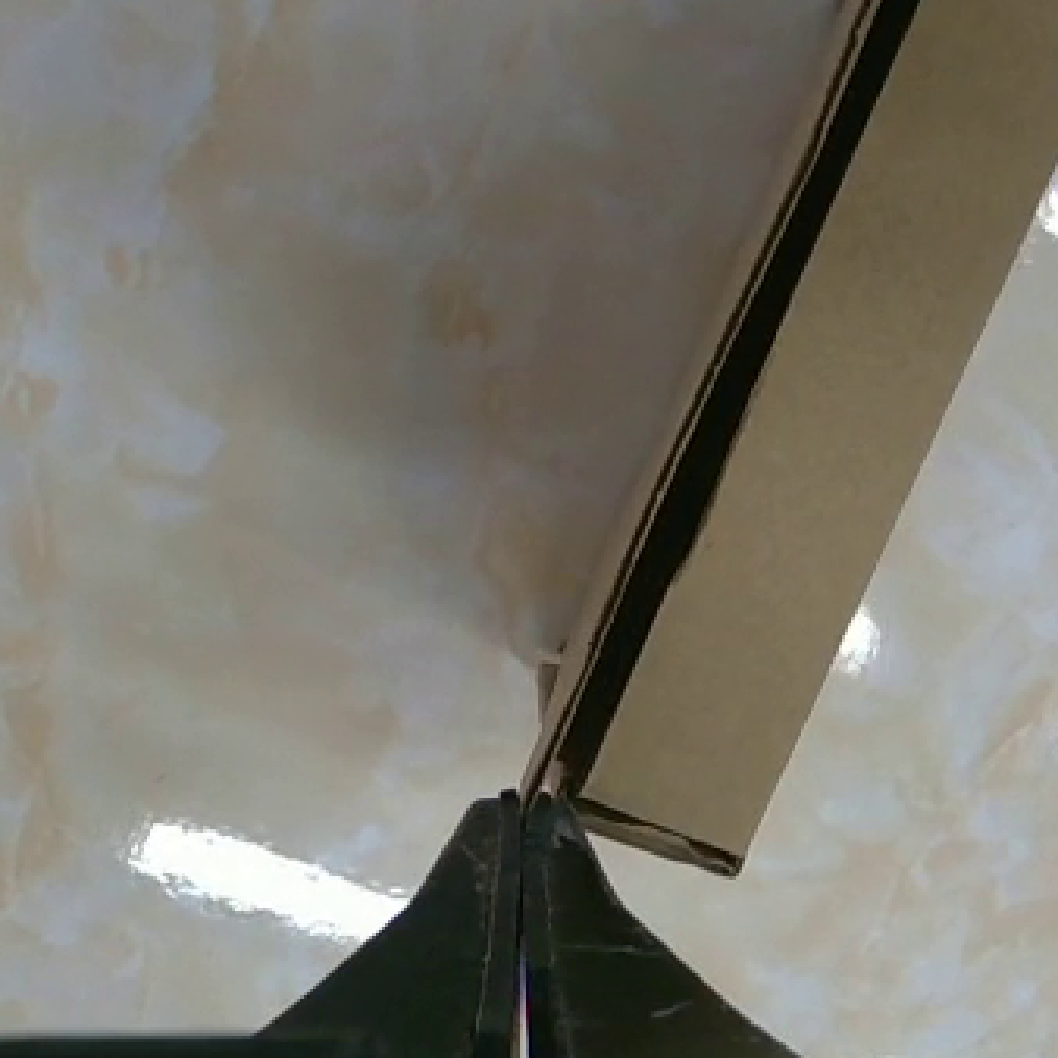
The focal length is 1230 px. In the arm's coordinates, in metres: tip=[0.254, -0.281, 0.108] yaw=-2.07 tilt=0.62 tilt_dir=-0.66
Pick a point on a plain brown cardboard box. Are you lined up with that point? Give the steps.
Plain brown cardboard box: pixel (978, 32)
Spot straight below the gripper: (475, 651)
Offset right in the image: about 0.054 m
Offset up in the image: about 0.092 m
Image right, in the arm's axes = (cos(yaw), sin(yaw)) = (cos(-2.07), sin(-2.07)) = (-0.479, -0.878)
Image up, in the arm's axes = (-sin(yaw), cos(yaw)) = (0.878, -0.479)
Move = offset right * image right + offset up * image up = 0.054 * (-0.479, -0.878) + 0.092 * (0.878, -0.479) = (0.055, -0.091) m
Goal = tip + move = (0.254, -0.281) + (0.055, -0.091) = (0.309, -0.372) m
Distance to move = sqrt(0.055^2 + (-0.091)^2) = 0.106 m
Lined up (within 0.02 m)? 0.106 >= 0.02, so no
